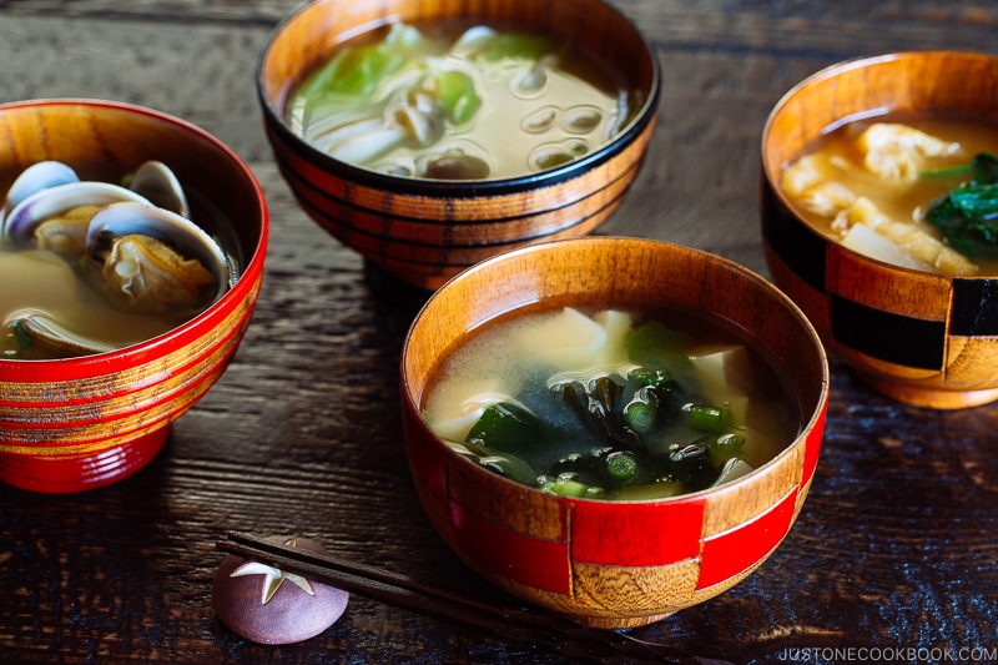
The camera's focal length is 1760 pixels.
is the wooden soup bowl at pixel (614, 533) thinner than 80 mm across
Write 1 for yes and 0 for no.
0
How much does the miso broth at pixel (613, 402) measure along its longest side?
104 mm
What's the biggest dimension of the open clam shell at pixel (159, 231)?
42 mm
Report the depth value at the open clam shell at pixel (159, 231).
525 mm
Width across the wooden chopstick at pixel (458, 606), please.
7 mm
